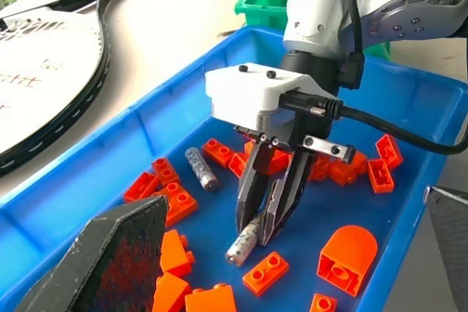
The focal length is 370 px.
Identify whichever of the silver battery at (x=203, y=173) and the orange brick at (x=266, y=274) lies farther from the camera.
The silver battery
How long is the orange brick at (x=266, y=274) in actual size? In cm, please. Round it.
Roughly 3 cm
